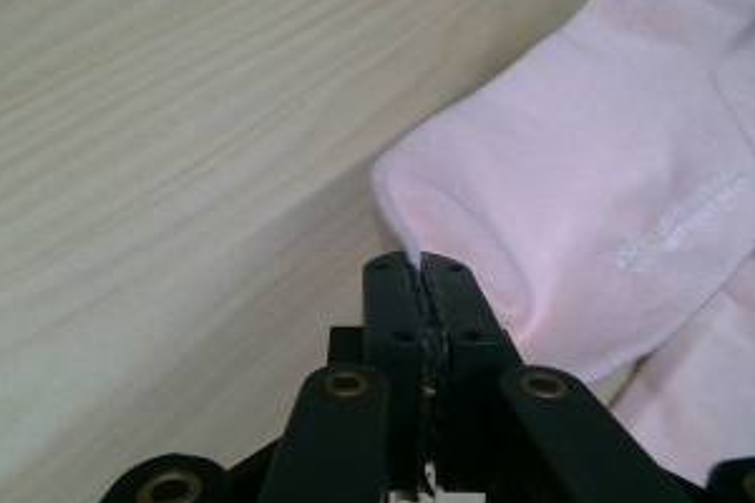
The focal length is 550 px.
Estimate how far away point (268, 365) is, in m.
0.16
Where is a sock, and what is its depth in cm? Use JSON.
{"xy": [590, 179], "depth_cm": 14.0}
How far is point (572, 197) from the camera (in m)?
0.14
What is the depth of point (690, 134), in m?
0.15
